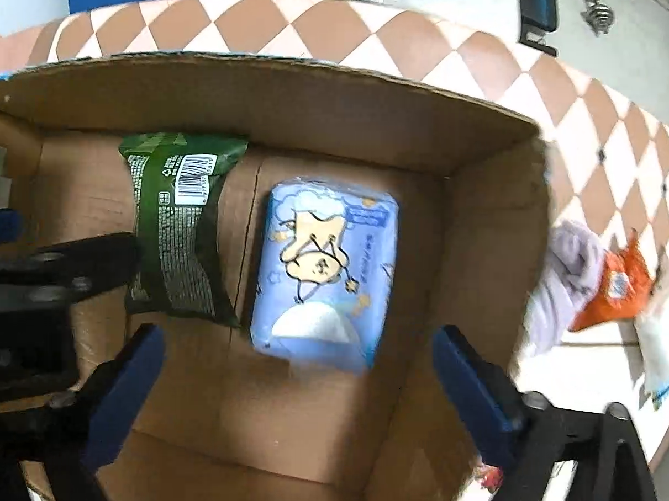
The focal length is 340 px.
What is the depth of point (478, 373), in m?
0.079
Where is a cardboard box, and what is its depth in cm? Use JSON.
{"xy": [252, 463], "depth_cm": 21.3}
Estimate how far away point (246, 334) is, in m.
0.211
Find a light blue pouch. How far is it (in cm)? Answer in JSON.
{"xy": [328, 236], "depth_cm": 17.2}
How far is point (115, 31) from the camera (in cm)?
21.6
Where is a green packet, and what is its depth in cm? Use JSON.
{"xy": [178, 172], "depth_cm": 16.3}
